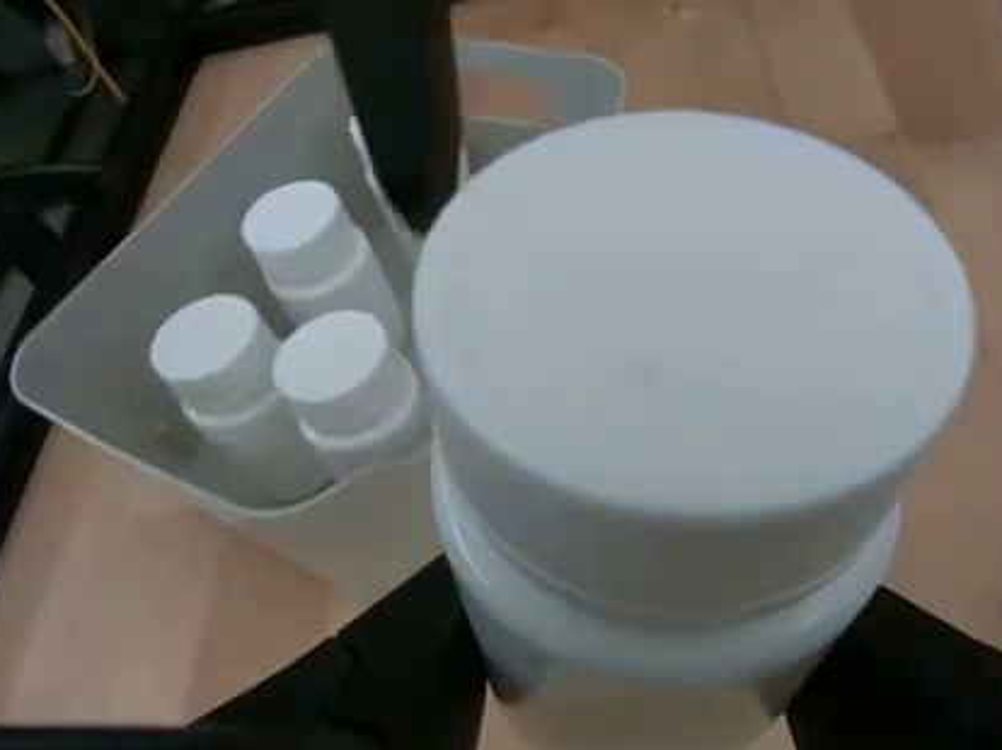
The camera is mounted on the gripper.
Seen from the camera, the white cap at <214, 342> lies at a depth of 241 mm.
From the image, the width of the white cap at <214, 342> is estimated at 34 mm.
Looking through the camera, the bottle at <347, 383> is about 222 mm away.
